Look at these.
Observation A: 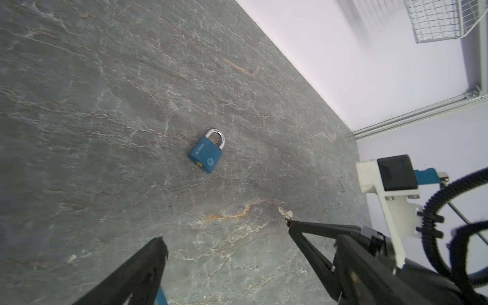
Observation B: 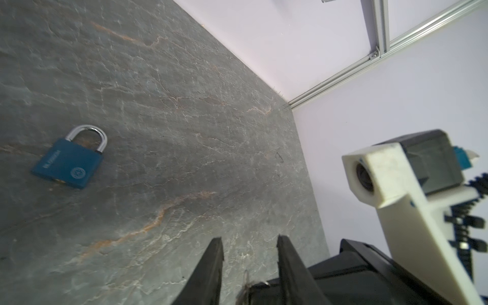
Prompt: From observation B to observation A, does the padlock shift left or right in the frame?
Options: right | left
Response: right

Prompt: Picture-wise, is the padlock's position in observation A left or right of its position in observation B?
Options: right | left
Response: right

